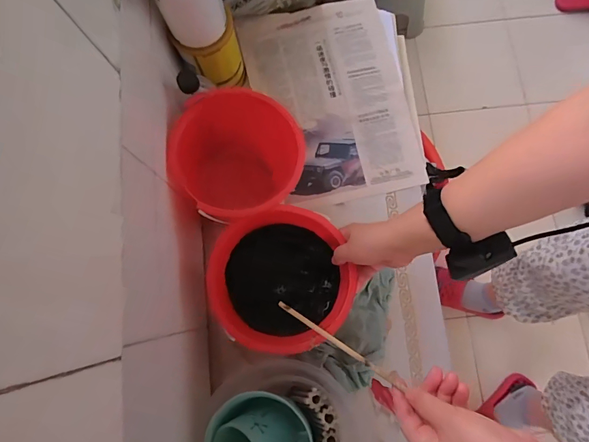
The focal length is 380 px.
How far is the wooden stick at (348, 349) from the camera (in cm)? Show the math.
Endpoints: (277, 304), (407, 389)
Real span: about 17.3 cm
Span in the image = sqrt((407 - 277)^2 + (389 - 304)^2) = 155 px
Distance = focal length * real span / span in the image = 380 * 17.3 / 155 = 42.4 cm
